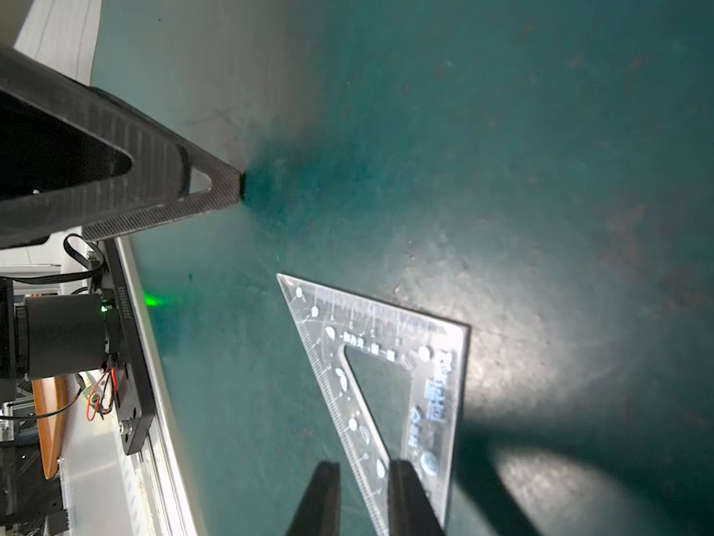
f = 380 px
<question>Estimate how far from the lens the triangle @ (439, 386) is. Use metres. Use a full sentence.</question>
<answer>The distance from the camera to the triangle @ (439, 386) is 0.092 metres.</answer>
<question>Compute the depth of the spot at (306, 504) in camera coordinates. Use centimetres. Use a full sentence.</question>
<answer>The spot at (306, 504) is at a depth of 8.0 centimetres.</answer>
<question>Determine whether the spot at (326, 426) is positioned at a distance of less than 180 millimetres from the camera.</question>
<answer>Yes</answer>
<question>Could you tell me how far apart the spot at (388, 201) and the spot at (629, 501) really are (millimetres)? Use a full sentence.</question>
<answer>As the crow flies, the spot at (388, 201) to the spot at (629, 501) is 80 millimetres.</answer>
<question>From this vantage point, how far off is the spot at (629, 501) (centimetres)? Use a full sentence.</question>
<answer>The camera is separated from the spot at (629, 501) by 7.1 centimetres.</answer>
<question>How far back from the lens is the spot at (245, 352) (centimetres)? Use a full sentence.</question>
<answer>The estimated depth of the spot at (245, 352) from the camera is 15.9 centimetres.</answer>
